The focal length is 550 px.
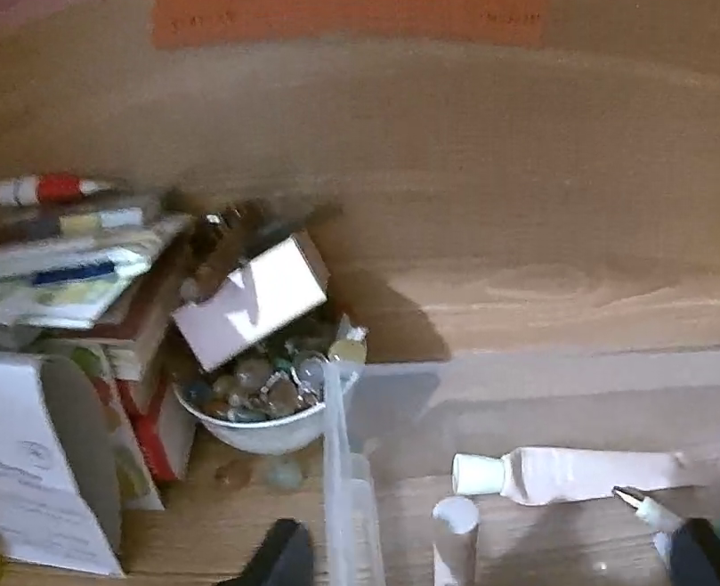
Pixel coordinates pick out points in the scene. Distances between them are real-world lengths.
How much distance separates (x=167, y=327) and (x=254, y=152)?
10.6 cm

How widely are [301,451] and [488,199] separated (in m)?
0.18

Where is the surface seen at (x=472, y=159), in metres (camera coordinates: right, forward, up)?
(0.061, 0.305, 0.078)

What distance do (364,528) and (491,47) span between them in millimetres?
257

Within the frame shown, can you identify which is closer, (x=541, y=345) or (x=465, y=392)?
(x=465, y=392)

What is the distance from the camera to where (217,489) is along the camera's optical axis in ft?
0.94

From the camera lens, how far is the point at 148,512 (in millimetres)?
273

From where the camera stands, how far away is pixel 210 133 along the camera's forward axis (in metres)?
0.29

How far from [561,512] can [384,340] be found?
16.0 cm

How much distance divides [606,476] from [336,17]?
28.5 cm

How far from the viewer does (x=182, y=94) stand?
28.1 centimetres

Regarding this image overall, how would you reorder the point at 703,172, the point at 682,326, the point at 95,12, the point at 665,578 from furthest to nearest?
the point at 682,326 → the point at 703,172 → the point at 95,12 → the point at 665,578

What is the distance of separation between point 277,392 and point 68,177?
183mm

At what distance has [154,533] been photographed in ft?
0.85

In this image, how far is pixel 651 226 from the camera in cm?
32.4

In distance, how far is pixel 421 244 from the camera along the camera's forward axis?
1.086ft

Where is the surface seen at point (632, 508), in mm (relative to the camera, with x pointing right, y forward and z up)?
(145, 251, -115)

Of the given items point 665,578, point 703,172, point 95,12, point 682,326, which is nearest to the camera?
point 665,578

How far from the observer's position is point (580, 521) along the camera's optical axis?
0.818 ft

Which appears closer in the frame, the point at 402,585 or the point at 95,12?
the point at 402,585

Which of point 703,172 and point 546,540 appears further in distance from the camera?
point 703,172

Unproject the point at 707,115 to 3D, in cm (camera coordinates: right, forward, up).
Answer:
(20.8, 28.2, 12.3)

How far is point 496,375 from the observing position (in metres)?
0.25
